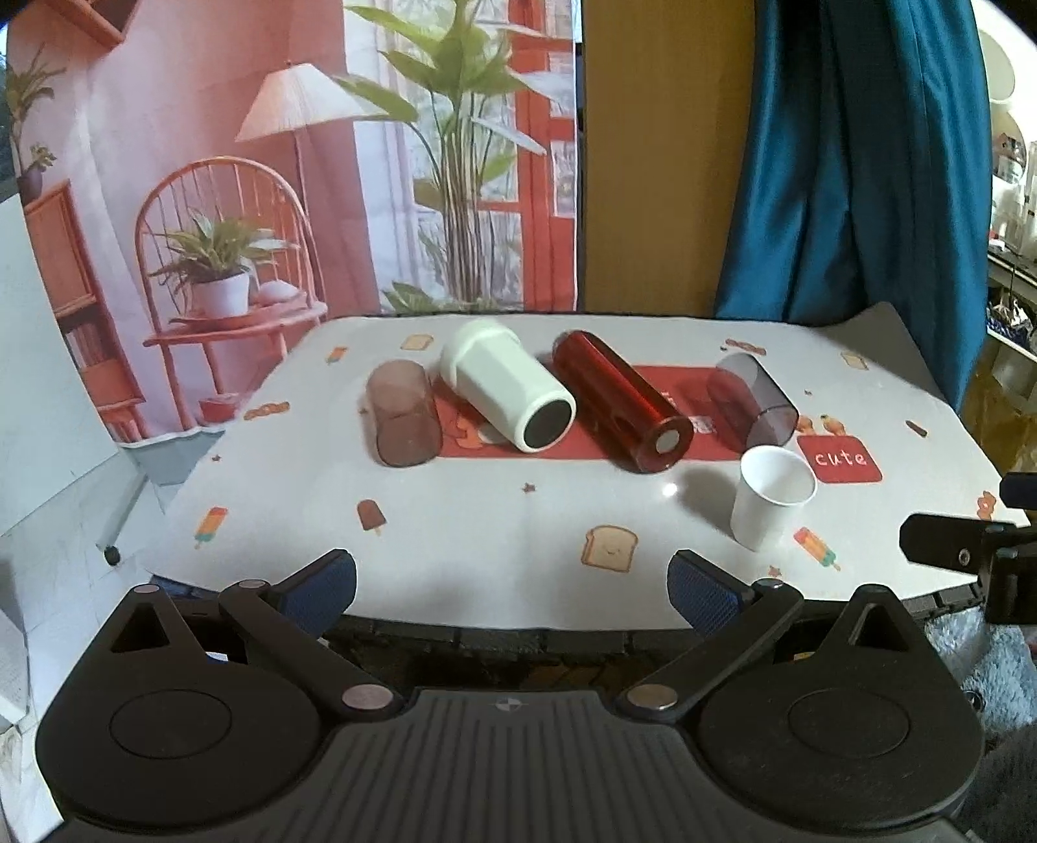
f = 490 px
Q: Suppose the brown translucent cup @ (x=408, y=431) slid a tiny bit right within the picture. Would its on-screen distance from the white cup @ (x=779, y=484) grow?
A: No
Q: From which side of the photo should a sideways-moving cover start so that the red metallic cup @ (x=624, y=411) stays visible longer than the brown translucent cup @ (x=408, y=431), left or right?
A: Left
